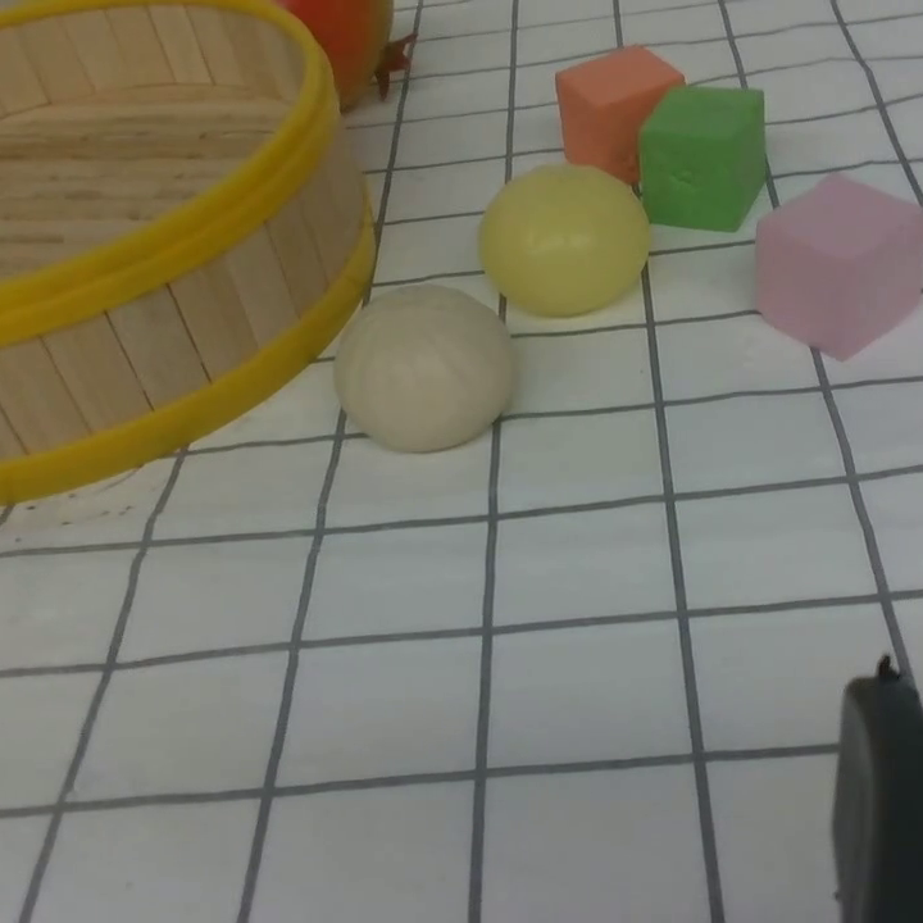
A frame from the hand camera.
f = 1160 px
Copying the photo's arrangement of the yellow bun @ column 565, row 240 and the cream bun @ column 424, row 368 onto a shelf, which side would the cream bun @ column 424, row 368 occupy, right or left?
Left.
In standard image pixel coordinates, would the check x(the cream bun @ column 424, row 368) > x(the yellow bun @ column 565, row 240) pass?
No.
